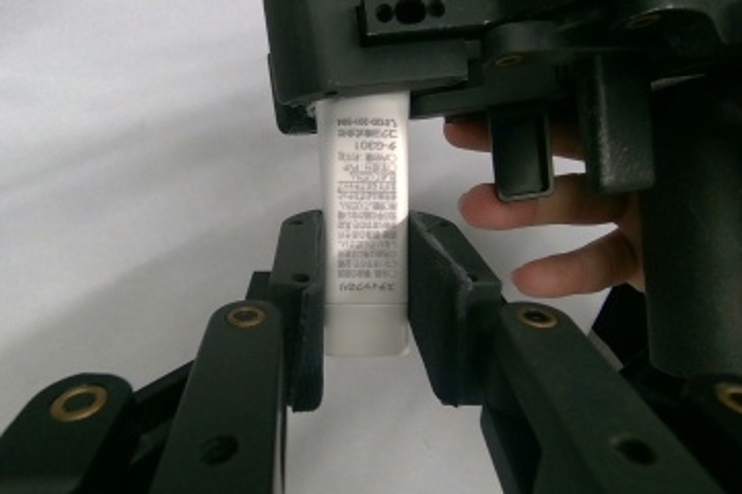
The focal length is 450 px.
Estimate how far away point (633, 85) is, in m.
0.103
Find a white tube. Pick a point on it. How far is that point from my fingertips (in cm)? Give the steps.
Where the fingertips would meet: pixel (374, 255), depth ≈ 11.2 cm
White tube: pixel (367, 235), depth ≈ 10.0 cm
Ahead = object depth − fingertip depth = 10.0 − 11.2 = -1.2 cm
Right of the fingertips ≈ -0.2 cm
Down from the fingertips ≈ -0.5 cm
Distance = √(ahead² + right² + down²) = √((-1.2)² + (-0.2)² + (-0.5)²) = 1.3 cm
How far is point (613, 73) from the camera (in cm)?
10.2
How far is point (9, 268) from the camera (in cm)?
12.7
